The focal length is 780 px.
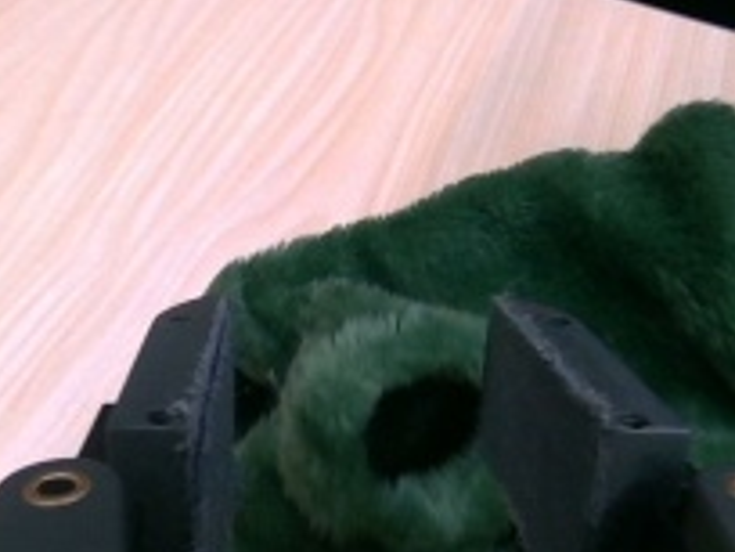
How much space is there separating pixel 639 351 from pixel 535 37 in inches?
10.92

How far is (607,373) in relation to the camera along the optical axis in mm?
84

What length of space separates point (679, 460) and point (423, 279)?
0.276ft

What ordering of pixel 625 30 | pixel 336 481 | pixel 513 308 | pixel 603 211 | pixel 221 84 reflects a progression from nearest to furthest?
pixel 513 308, pixel 336 481, pixel 603 211, pixel 221 84, pixel 625 30

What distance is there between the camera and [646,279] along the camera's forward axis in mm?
143

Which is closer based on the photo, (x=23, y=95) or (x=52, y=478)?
(x=52, y=478)

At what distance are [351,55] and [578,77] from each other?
103mm

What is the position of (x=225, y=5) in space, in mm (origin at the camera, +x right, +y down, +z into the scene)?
(-67, -126, 366)

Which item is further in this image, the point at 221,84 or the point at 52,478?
the point at 221,84

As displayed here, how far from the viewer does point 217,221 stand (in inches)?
10.95

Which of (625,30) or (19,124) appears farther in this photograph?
(625,30)

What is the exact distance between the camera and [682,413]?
131 millimetres

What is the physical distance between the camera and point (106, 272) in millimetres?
256

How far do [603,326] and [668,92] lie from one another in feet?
0.86

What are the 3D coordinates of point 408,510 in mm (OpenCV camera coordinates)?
(6, 37, 123)

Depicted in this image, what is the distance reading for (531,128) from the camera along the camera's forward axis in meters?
0.34

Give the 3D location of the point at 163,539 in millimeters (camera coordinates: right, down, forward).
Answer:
(-19, 25, 72)

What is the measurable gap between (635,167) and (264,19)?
25.5 centimetres

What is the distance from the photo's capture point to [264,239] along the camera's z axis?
0.904ft

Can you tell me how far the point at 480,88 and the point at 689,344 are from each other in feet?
0.77

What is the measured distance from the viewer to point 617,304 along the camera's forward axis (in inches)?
5.59

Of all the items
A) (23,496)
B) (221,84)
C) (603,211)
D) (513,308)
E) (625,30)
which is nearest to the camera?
(23,496)

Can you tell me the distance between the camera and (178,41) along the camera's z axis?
0.34 m
